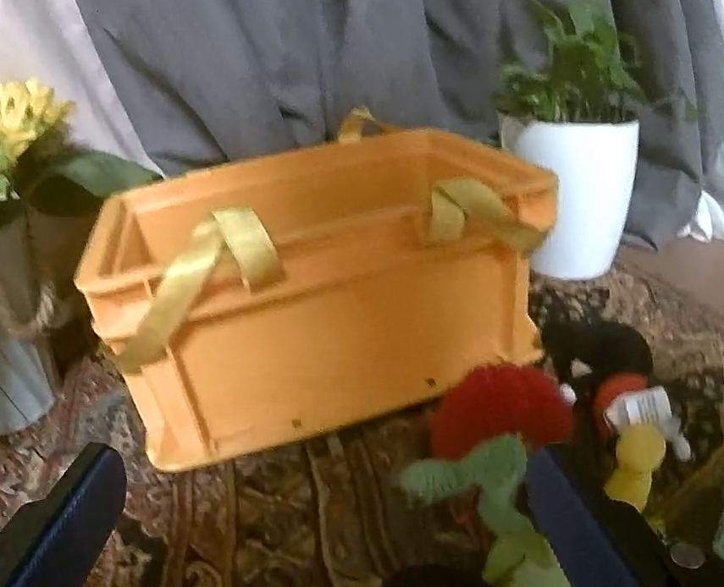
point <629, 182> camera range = 17.5 in
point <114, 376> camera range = 16.1 in
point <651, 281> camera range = 18.2 in
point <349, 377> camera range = 12.9 in
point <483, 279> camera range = 12.9 in
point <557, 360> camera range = 13.4 in
